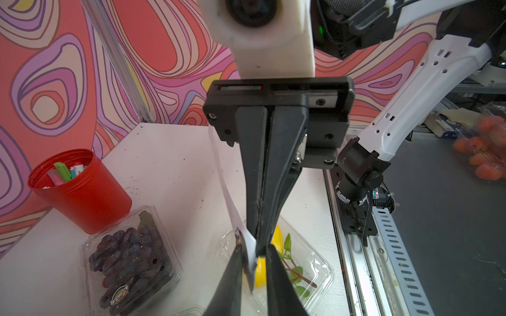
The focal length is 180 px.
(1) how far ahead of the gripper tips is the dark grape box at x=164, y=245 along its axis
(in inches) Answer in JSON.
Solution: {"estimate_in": 6.2}
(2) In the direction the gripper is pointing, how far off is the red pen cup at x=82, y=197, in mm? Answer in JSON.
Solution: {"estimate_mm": 213}
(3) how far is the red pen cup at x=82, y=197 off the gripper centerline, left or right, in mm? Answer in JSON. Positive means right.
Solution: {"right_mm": -337}
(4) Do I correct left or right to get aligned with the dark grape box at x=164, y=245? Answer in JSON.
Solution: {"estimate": "left"}
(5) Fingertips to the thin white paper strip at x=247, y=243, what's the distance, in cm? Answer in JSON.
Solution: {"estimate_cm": 1.0}
